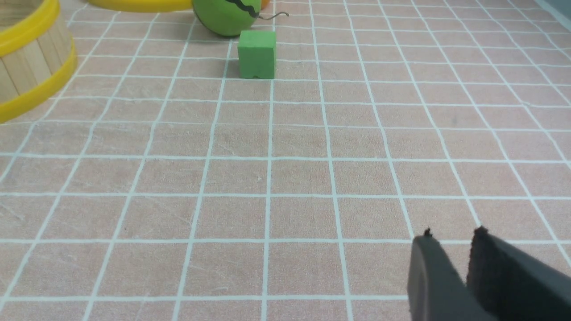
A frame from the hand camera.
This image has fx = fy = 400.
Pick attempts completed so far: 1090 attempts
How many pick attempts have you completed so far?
I have completed 1090 pick attempts so far.
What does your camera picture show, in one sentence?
It shows a tiled-looking surface with a green block, a rounded green item and a yellow-edged object toward the top, with dark gripper fingers in the bottom right corner.
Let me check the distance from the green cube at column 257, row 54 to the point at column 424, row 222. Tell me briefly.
approx 22.4 cm
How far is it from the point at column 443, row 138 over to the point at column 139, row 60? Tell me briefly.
31.2 cm or so.
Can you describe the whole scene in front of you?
I'm looking down at a pinkish-beige surface marked with a grid of pale lines. A small green block sits near the top, just in front of a round green object with a dark stem-like piece, and part of a yellow-rimmed object shows at the upper left. Dark gripper fingers are visible at the lower right.
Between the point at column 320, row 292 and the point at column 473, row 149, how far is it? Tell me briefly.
That's roughly 18.9 cm.
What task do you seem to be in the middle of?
Possibly reaching for an object
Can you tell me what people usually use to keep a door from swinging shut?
A doorstop
